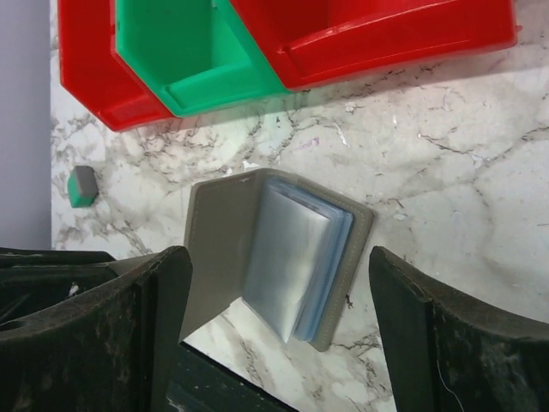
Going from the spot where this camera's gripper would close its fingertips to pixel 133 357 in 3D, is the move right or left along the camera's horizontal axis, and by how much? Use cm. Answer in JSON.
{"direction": "left", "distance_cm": 3.9}

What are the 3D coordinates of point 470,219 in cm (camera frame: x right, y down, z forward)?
(9.9, 0.7, 18.2)

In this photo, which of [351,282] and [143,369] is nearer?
[143,369]

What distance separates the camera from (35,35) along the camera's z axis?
63.4 centimetres

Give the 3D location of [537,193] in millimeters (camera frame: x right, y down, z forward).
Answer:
(120, -6, 162)

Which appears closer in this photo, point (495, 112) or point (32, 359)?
point (32, 359)

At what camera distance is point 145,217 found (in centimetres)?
41.3

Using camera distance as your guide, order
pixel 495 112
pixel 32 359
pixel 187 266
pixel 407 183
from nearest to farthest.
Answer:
pixel 32 359 < pixel 187 266 < pixel 495 112 < pixel 407 183

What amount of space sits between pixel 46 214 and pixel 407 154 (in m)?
0.666

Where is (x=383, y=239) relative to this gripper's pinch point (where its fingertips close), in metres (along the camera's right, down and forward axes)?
(0.063, 0.000, 0.067)

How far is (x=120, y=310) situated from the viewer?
9.2 cm

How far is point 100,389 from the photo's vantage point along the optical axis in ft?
0.272

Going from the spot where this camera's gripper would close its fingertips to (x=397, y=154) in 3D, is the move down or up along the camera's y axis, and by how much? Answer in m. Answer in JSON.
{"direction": "up", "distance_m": 0.049}

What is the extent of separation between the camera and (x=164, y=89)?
28.4 cm

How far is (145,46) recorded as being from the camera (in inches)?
10.79

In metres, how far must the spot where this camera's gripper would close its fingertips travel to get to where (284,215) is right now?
0.095

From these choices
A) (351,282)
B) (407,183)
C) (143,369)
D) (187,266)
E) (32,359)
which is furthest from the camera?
(351,282)

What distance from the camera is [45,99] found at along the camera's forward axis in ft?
2.132

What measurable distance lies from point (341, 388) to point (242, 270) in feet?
0.336

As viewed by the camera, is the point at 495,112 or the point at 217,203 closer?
the point at 495,112

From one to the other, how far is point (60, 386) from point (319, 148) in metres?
0.204

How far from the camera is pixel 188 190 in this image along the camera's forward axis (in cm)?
35.5

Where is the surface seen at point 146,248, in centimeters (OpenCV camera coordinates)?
(-14.1, 4.7, 41.6)

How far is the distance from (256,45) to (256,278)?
152 millimetres

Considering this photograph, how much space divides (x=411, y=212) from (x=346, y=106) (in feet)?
0.256

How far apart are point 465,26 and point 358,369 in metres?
0.197

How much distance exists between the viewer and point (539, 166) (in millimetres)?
161
